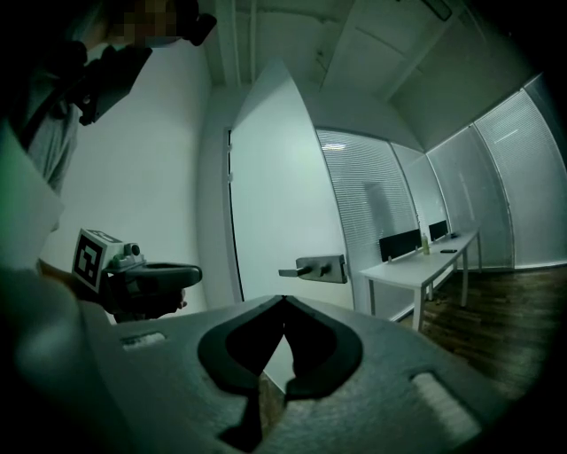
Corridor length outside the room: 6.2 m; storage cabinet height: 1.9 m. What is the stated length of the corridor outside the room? The stated length of the corridor is 6.2 m.
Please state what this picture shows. The picture shows a wide-angle view from a gripper in an office-like room, with a white door, a white desk with monitors, and a person at the left.
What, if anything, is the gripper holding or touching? The gripper does not appear to be holding or touching any object.
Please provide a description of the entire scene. The scene is an indoor room with pale walls, a white door with a metal handle, and glass partitions with blinds. A white desk bearing dark monitors stands on a dark wooden floor at the right. At the left, part of a person is visible near a device bearing a black-and-white square marker.
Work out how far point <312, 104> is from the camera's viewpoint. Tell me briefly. Looks like 135.2 cm.
